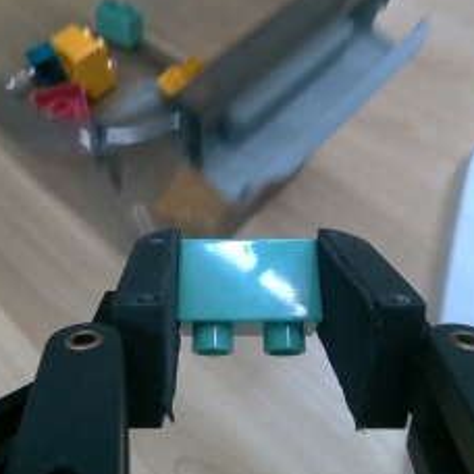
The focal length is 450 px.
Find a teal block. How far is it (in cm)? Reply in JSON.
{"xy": [119, 17], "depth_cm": 30.3}
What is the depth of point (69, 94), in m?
0.291
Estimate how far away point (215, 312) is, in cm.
8.9
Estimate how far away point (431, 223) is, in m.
0.237
